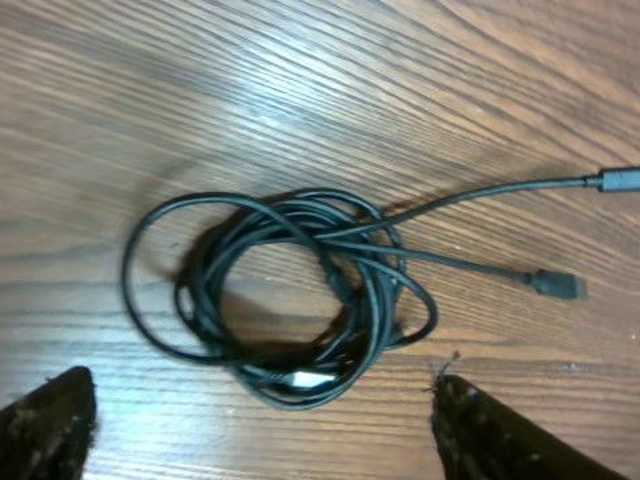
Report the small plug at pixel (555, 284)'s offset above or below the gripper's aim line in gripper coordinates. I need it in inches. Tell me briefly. It's 2.6 inches down in the gripper's frame.
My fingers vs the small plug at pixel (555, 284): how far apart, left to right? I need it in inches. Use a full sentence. Measured left/right from the fingertips, the small plug at pixel (555, 284) sits 6.8 inches to the right.
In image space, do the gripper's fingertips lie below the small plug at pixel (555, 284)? Yes.
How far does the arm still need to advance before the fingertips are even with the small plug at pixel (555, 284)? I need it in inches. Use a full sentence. The approach depth from the fingertips to the small plug at pixel (555, 284) is about 6.0 inches.
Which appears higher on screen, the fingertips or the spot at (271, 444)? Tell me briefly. In the picture, the fingertips appear higher than the spot at (271, 444).
